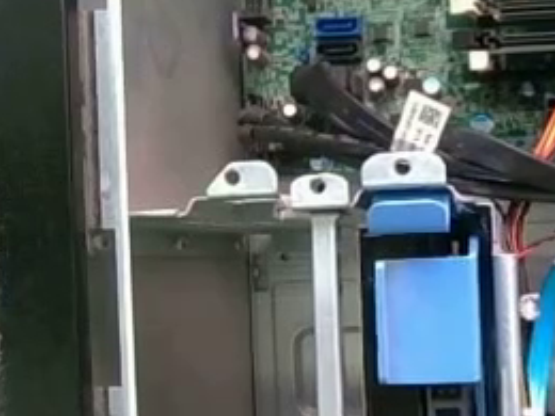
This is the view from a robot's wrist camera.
Question: In this photo, does the point at [150, 323] lie less than 37cm from the point the shot was taken from? Yes or no?
Answer: yes

Question: How far back from the lens is the point at [201, 48]?
Answer: 29.1cm

Question: what's the real distance the point at [150, 323] to the point at [216, 344]
Answer: 5.6cm

Question: I need to know if the point at [216, 344] is closer than 10cm to the camera. Yes or no?
Answer: no

Question: Say the depth of the point at [440, 299].
Answer: 17.0cm

